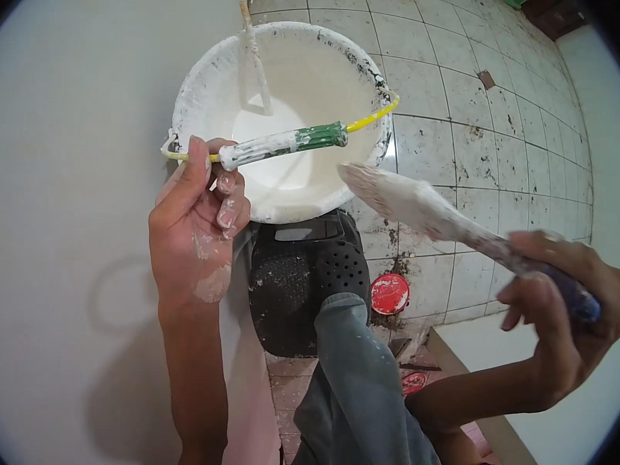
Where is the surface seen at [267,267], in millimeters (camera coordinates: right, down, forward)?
(-90, 75, 496)

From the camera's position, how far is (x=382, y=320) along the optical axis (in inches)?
39.06

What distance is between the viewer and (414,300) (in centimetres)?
101.5

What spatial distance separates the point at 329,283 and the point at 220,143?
1.185 ft

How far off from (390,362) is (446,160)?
0.97m

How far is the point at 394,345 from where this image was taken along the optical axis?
1052 millimetres

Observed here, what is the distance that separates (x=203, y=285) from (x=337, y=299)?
31.6 centimetres

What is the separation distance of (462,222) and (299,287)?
1.417 feet

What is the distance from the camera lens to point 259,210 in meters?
0.28

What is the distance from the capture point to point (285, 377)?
1078 mm

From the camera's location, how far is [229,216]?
0.16 meters

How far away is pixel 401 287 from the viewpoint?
974 millimetres

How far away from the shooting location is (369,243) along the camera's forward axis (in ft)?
3.12

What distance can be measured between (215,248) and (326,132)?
0.12 m

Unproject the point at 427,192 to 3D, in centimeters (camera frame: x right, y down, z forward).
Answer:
(6.4, -2.2, 11.7)

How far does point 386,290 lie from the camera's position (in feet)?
3.21

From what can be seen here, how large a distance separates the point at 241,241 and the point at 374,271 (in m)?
0.56

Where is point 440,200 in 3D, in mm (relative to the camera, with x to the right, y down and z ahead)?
(71, -18, 115)
